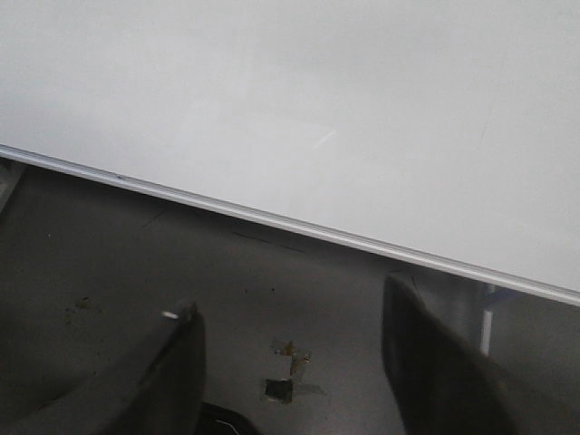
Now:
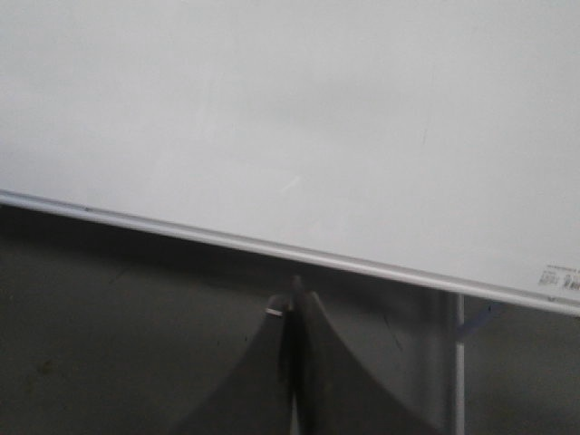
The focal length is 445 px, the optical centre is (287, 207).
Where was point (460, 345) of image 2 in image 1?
[489, 312]
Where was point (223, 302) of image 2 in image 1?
[252, 252]
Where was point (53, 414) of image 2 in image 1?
[89, 347]
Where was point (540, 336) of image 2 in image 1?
[572, 307]
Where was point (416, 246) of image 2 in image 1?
[461, 238]
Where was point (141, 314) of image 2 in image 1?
[173, 258]
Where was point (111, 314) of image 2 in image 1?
[143, 256]
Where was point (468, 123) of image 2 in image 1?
[539, 115]
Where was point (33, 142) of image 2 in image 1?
[66, 106]
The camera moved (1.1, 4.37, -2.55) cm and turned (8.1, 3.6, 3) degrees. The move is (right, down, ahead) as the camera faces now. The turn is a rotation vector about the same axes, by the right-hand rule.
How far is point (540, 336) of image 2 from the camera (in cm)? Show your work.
In image 1: (572, 307)
Lens distortion: small
Corrected for the turn = (572, 307) rotated by (-8.1, -3.6, -3) degrees = (551, 356)
Disparity in y = 356 - 336 = 20 px
Pixels from centre = 356 - 207 = 149 px
Depth = (focal length · move down - pixels from centre · move ahead) / disparity = (445 · 4.37 - 149 · (-2.55)) / 20 = (1944.65 - (-379.95)) / 20 = 2324.6 / 20 = 116.2 cm
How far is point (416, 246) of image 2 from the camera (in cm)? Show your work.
In image 1: (461, 238)
Lens distortion: small
Corrected for the turn = (461, 238) rotated by (-8.1, -3.6, -3) degrees = (435, 292)
Disparity in y = 292 - 246 = 46 px
Pixels from centre = 292 - 207 = 85 px
Depth = (focal length · move down - pixels from centre · move ahead) / disparity = (445 · 4.37 - 85 · (-2.55)) / 46 = (1944.65 - (-216.75)) / 46 = 2161.4 / 46 = 47.0 cm
